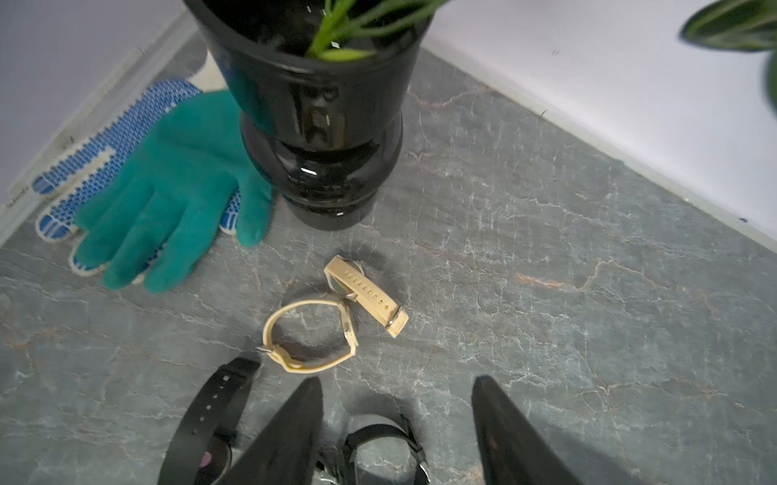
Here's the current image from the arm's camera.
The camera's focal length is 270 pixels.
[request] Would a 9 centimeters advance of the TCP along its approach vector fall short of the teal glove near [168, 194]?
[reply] Yes.
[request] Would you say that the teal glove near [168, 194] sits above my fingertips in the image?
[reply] Yes.
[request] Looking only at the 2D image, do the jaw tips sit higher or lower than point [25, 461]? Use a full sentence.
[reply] In the 2D image, the jaw tips appear higher than point [25, 461].
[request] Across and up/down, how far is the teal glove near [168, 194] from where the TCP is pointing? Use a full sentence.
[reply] Centering the claw on the teal glove near [168, 194] means moving it 18.1 centimeters left and 1.9 centimeters up.
